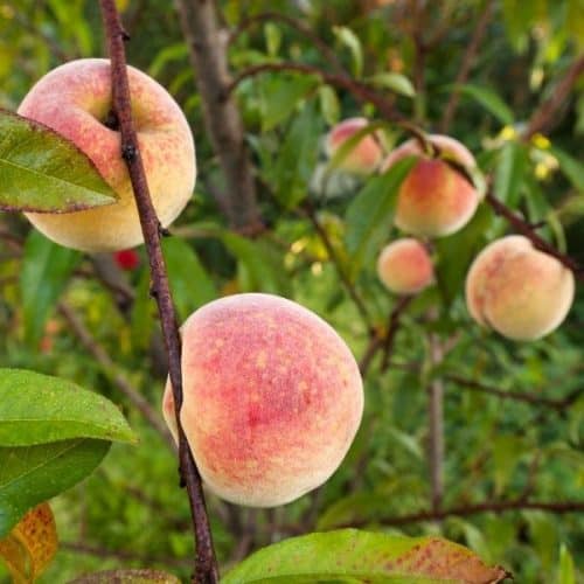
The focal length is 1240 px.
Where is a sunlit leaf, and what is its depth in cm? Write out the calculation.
Location: (43, 280)
Edge pixels: (30, 343), (50, 241)
Span in pixels = √((50 - 30)² + (343 - 241)²) = 104 px
Actual span ≈ 5.6 cm
Depth = focal length × actual span / span in pixels = 1240 × 5.6 / 104 = 66.8 cm
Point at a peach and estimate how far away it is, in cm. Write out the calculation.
Location: (265, 398)
Edge pixels: (247, 293), (284, 501)
Span in pixels = √((284 - 247)² + (501 - 293)²) = 211 px
Actual span ≈ 7.4 cm
Depth = focal length × actual span / span in pixels = 1240 × 7.4 / 211 = 43.5 cm
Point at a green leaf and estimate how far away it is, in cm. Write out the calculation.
Location: (374, 211)
Edge pixels: (353, 273), (404, 158)
Span in pixels = √((404 - 353)² + (273 - 158)²) = 126 px
Actual span ≈ 6.9 cm
Depth = focal length × actual span / span in pixels = 1240 × 6.9 / 126 = 67.9 cm
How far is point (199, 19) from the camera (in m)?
0.703
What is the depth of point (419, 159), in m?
0.686
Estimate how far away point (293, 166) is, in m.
0.757
